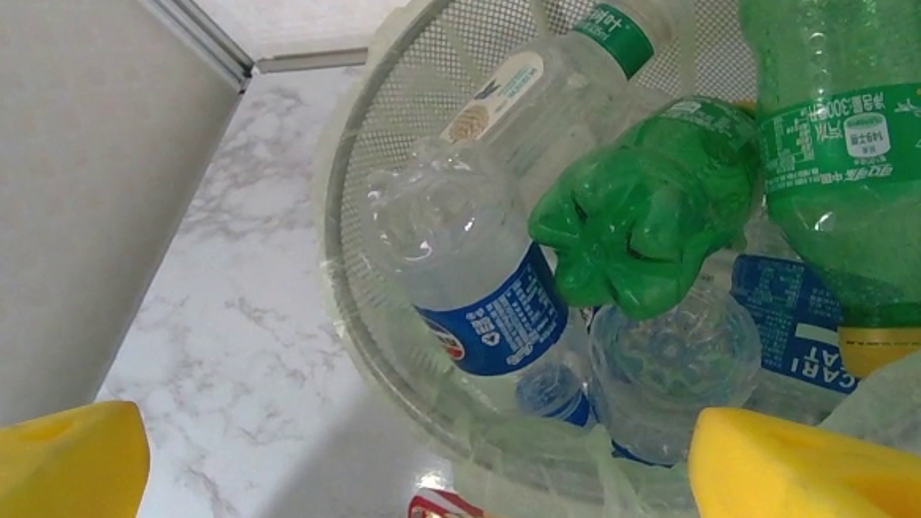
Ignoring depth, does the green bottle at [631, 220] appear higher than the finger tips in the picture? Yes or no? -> Yes
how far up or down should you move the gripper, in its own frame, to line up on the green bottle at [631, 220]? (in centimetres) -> 2.2cm down
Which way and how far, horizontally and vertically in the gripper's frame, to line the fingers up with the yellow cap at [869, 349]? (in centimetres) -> 14.6cm right; 5.6cm down
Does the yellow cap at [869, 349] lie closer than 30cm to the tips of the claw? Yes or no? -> Yes
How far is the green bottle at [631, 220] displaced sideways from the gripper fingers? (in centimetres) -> 7.1cm right
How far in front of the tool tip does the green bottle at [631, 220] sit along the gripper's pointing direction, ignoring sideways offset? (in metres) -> 0.117m
